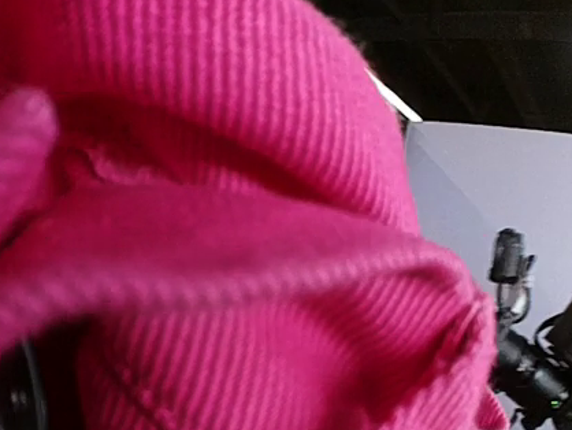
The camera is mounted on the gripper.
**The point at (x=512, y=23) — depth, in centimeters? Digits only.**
236

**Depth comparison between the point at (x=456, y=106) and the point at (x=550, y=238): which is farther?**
point at (x=456, y=106)

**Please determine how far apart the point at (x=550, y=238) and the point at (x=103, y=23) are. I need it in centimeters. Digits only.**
79

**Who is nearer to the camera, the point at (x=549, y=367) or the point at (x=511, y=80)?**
point at (x=549, y=367)

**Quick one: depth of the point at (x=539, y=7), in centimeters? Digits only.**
226

